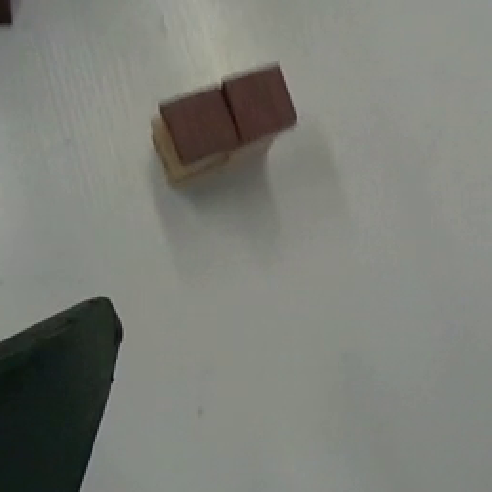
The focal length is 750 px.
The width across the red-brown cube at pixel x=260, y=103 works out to 1.1 inches.
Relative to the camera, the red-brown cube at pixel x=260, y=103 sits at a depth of 14.1 inches.
